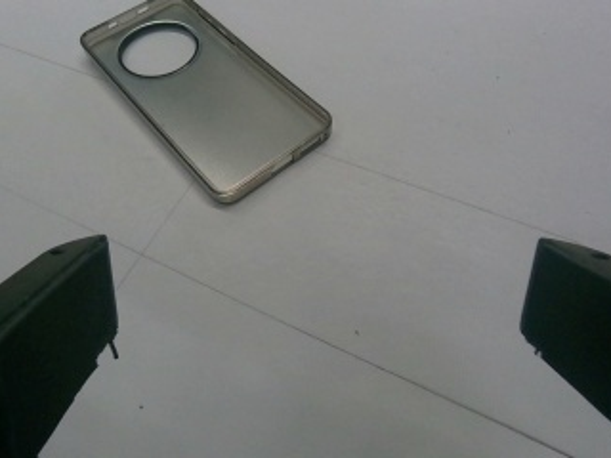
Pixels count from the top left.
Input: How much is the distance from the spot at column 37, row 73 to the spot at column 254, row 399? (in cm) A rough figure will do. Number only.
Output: 25
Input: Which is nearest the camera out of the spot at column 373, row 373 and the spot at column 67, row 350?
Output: spot at column 67, row 350
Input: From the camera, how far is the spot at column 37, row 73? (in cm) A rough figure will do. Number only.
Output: 26
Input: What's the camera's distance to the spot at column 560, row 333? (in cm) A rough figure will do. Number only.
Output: 9
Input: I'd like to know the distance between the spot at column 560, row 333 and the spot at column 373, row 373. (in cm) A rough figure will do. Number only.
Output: 10
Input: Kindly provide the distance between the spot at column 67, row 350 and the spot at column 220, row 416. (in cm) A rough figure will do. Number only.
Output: 11
